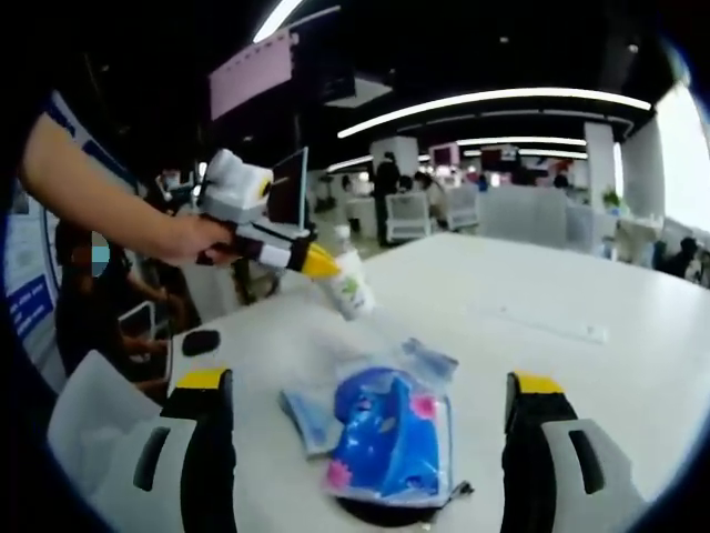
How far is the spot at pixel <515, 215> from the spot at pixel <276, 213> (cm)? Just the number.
112.2

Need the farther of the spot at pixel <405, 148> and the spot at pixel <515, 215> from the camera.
spot at pixel <405, 148>

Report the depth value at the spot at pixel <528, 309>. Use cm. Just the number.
39.5

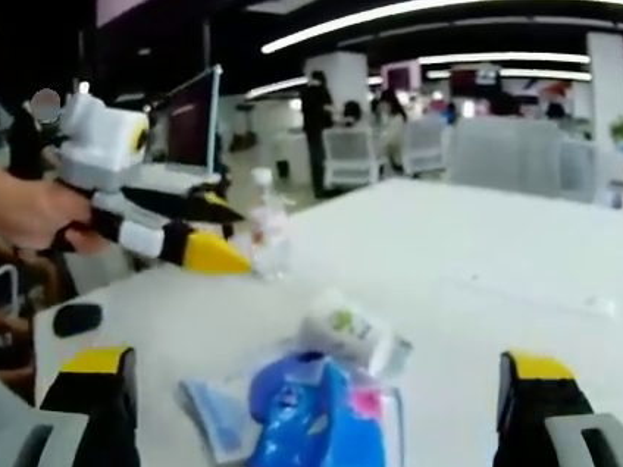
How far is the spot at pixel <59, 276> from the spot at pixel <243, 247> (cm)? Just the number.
137.7

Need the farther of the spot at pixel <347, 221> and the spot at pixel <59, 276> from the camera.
spot at pixel <59, 276>

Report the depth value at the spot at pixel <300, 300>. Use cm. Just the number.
43.9

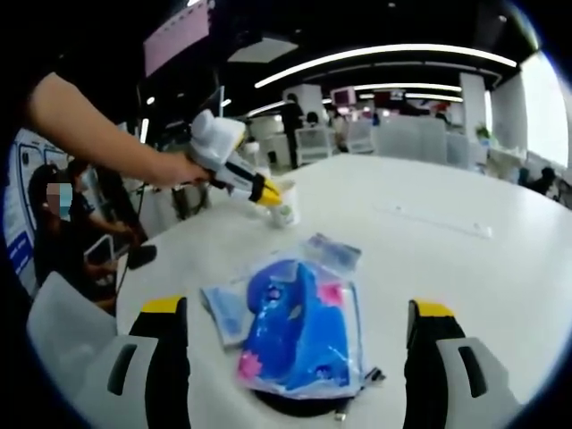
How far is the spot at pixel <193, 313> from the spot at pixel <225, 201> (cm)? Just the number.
45.5

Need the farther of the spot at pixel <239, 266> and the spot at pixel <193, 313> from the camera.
spot at pixel <239, 266>

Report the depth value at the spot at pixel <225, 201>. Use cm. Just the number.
62.0

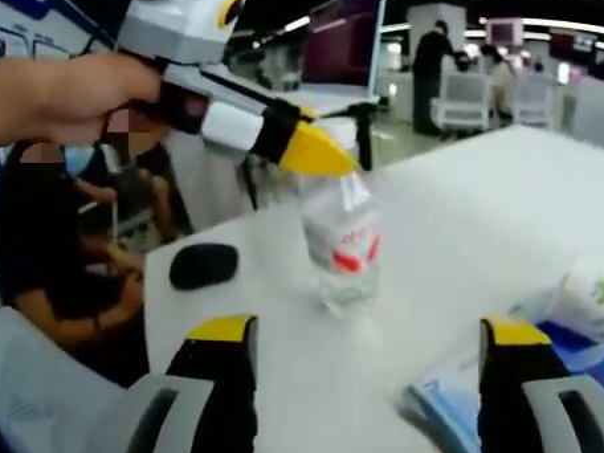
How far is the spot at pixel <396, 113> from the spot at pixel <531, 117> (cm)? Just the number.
233.3

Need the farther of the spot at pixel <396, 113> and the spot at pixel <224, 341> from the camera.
spot at pixel <396, 113>

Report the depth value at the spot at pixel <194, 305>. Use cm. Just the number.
30.2

